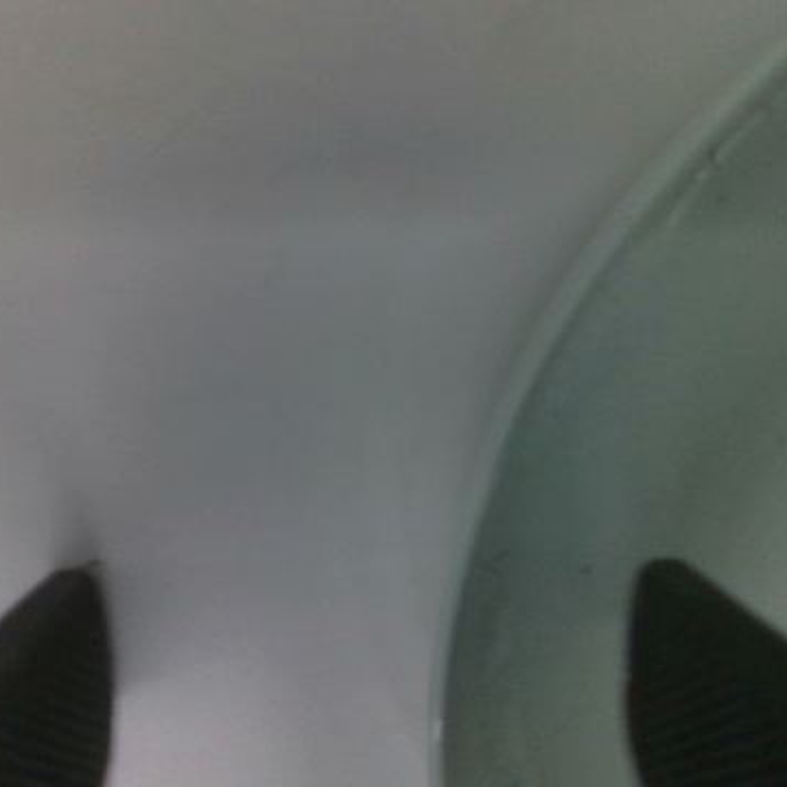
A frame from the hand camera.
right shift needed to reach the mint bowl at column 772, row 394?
yes

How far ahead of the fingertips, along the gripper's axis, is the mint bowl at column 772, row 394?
0.9 centimetres

